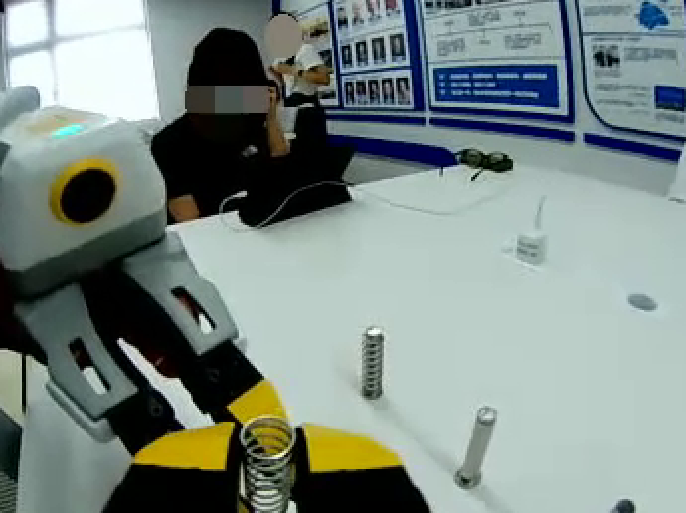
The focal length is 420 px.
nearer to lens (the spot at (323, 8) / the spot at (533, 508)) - the spot at (533, 508)
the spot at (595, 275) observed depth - 46.6 cm
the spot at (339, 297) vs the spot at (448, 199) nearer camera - the spot at (339, 297)
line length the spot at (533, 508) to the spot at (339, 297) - 31.2 cm
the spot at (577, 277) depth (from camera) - 46.8 cm
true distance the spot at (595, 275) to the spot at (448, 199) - 38.9 cm
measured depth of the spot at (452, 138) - 282.7 cm
